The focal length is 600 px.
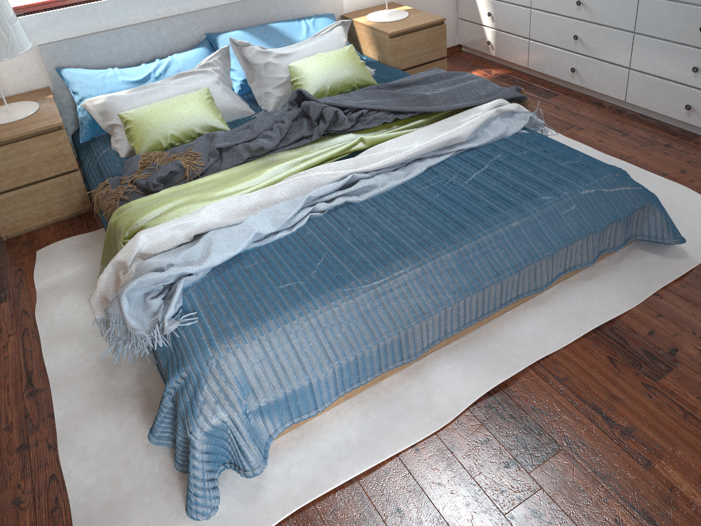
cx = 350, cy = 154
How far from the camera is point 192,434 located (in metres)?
1.61

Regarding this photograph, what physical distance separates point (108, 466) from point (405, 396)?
910 millimetres

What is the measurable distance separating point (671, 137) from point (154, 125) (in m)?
2.69

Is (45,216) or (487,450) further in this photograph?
(45,216)

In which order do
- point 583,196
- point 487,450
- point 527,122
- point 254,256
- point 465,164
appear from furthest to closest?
point 527,122
point 465,164
point 583,196
point 254,256
point 487,450

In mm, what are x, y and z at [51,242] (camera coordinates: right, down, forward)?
(-1437, 421, 2873)

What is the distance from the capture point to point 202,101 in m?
3.02

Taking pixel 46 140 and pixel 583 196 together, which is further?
pixel 46 140

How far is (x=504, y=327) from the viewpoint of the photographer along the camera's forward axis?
2.10 meters

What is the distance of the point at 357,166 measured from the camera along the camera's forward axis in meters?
2.55

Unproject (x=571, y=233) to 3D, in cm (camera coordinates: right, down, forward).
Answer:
(82, 29, 220)

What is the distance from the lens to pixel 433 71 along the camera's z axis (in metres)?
3.27

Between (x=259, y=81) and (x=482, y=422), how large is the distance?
2171 millimetres

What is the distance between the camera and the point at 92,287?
8.22 ft

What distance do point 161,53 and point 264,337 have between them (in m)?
2.28

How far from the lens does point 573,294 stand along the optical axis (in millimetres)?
2202

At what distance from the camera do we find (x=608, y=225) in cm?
226

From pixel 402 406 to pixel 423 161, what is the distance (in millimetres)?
1035

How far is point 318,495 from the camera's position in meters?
1.63

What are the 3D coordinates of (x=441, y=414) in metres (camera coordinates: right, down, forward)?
(0.28, 0.79, 1.82)

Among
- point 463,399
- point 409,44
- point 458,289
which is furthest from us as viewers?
point 409,44

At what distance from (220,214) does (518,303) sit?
115cm
